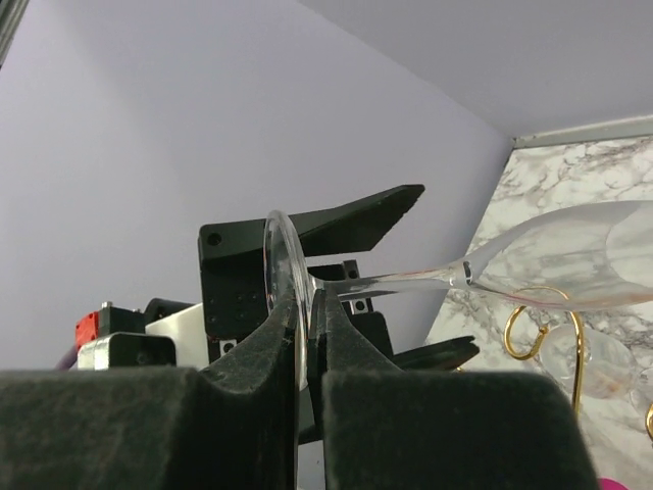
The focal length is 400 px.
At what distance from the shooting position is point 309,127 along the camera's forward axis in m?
0.788

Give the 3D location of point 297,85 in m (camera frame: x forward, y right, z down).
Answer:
(0.768, -0.059, -0.310)

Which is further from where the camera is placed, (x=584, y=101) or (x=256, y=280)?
(x=584, y=101)

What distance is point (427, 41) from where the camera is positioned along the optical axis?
0.711 metres

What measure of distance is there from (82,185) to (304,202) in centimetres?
39.5

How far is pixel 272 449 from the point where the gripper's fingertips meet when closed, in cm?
9.1

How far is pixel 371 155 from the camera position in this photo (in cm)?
83.6

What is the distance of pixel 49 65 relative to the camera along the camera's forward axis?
641 mm

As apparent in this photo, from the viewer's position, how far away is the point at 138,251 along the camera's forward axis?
724 mm

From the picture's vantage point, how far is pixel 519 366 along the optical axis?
651 mm

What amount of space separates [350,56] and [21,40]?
55.4cm

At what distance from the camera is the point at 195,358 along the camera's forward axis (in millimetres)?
219

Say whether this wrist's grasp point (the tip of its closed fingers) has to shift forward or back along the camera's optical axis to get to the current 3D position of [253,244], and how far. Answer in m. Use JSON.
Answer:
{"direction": "forward", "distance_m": 0.065}

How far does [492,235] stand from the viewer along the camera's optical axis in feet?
2.747

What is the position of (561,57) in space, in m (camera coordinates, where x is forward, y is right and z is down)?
(0.604, 0.355, -0.288)

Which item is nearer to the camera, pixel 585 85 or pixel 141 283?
pixel 585 85

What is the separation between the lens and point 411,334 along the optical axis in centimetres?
92.0

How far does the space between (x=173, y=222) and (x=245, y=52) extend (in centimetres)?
33.7

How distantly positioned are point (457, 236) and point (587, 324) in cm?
37.9

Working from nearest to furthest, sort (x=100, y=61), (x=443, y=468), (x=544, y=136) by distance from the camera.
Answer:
(x=443, y=468), (x=100, y=61), (x=544, y=136)

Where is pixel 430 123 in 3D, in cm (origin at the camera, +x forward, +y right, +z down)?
(86.5, 21.9, -26.7)

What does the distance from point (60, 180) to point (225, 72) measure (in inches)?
13.35

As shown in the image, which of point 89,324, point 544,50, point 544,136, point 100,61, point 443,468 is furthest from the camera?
point 544,136

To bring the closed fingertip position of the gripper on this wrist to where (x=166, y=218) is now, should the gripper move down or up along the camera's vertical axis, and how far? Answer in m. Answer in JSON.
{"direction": "up", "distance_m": 0.069}

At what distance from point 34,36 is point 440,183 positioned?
0.787 metres

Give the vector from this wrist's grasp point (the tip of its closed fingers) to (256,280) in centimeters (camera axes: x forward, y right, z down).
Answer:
(7.3, -3.3, 0.0)

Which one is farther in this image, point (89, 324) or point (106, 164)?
point (106, 164)
